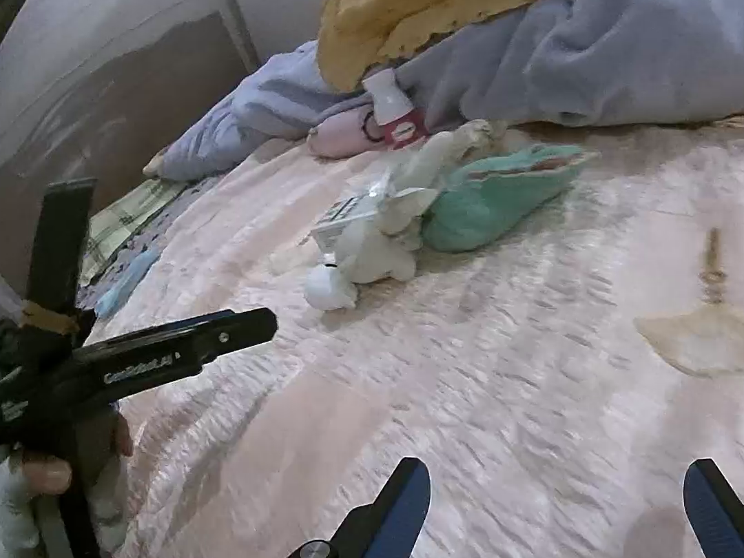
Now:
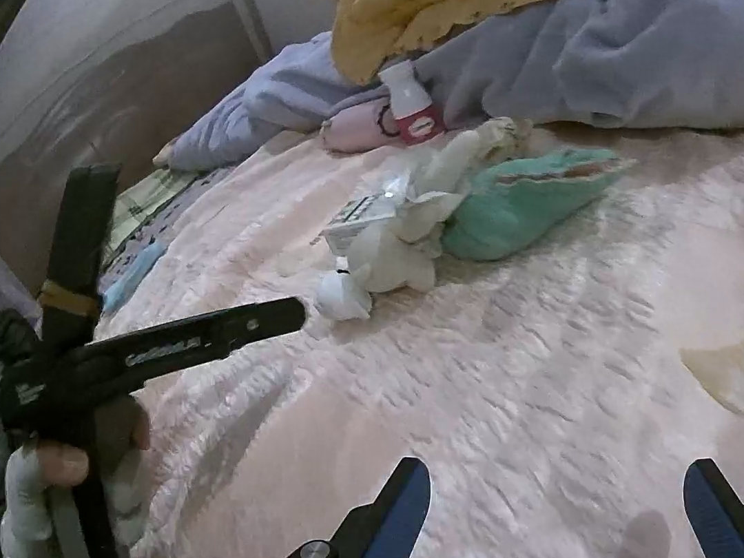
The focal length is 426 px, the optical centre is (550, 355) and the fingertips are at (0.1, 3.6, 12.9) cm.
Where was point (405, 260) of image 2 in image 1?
[387, 252]
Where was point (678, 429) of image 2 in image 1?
[632, 389]
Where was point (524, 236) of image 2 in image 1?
[496, 227]
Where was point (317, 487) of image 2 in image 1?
[308, 466]
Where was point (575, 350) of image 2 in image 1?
[540, 325]
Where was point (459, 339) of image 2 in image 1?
[436, 322]
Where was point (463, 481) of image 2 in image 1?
[438, 442]
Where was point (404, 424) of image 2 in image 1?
[386, 396]
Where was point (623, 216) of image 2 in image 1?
[588, 206]
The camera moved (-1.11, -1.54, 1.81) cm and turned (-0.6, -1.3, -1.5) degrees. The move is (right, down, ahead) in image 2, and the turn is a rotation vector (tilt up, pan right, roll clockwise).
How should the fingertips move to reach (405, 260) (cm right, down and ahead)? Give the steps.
Match in image 1: (387, 252)
Lens distortion: too large to triangulate
Estimated depth ~ 23.6 cm
Right of the camera ~ -8.5 cm
Down from the camera ~ -5.6 cm
Offset = (right, down, depth) - fingertips = (-8.5, -5.6, 23.6) - (0.1, 3.6, 12.9) = (-8.6, -9.2, 10.7) cm
Between the fingers? no
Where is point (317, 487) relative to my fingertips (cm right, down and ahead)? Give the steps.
Match in image 1: (308, 466)
Lens distortion: too large to triangulate
Estimated depth ~ 17.4 cm
Right of the camera ~ -11.1 cm
Down from the camera ~ 6.3 cm
Offset = (right, down, depth) - fingertips = (-11.1, 6.3, 17.4) - (0.1, 3.6, 12.9) = (-11.2, 2.7, 4.5) cm
Between the fingers? no
